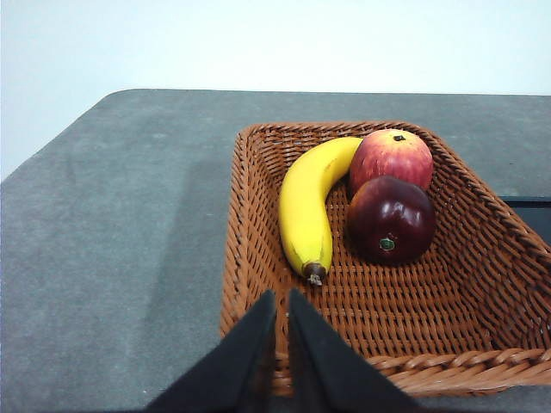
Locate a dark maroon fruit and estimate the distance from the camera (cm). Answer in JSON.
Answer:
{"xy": [388, 219], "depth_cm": 28.0}

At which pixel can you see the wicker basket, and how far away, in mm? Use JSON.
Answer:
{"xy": [482, 283], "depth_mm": 271}

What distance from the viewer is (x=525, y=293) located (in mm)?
239

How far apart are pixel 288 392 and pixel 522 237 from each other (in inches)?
7.06

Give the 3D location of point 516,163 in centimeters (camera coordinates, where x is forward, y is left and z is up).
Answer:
(49.0, -29.3, 5.5)

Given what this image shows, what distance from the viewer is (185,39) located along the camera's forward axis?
0.675 meters

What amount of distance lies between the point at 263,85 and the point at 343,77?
147 millimetres

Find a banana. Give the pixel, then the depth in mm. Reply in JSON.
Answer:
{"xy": [306, 206], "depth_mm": 306}

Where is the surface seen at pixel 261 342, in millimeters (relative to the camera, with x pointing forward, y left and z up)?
(90, 5, -31)

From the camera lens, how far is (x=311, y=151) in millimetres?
375

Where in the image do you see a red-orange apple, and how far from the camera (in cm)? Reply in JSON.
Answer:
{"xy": [392, 160], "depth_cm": 32.6}

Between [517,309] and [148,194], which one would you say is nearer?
[517,309]

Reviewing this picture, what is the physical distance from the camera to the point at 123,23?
2.154 ft

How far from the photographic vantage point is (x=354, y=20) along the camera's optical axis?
0.668 m

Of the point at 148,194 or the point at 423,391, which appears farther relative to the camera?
the point at 148,194

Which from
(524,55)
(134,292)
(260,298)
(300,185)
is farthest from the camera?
(524,55)

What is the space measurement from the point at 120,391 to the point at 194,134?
384 millimetres

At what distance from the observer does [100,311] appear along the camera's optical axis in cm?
27.3

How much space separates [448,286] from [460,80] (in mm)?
569

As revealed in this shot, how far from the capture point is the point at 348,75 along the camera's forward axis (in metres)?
0.721

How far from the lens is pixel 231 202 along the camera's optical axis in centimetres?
28.3
